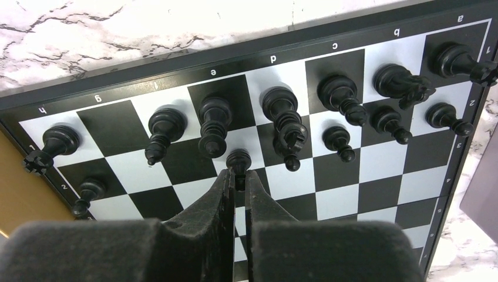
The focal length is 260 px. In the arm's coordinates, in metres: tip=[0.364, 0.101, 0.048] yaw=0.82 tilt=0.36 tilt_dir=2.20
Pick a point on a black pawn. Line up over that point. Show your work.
Black pawn: pixel (238, 160)
Where the gripper would land: (240, 163)
Offset right in the picture ≈ -0.001 m
Offset up in the picture ≈ 0.003 m
Picture right, in the arm's axes = (cos(yaw), sin(yaw)) = (cos(0.82), sin(0.82)) = (0.682, 0.731)
Picture up, in the arm's axes = (-sin(yaw), cos(yaw)) = (-0.731, 0.682)
Move = offset right × picture right + offset up × picture up = -0.001 × (0.682, 0.731) + 0.003 × (-0.731, 0.682) = (-0.003, 0.001) m
Target = tip + move = (0.364, 0.101) + (-0.003, 0.001) = (0.361, 0.102) m
Distance to move = √((-0.003)² + 0.001²) = 0.003 m
Lined up before moving (within 0.02 m)? 0.003 < 0.02, so yes
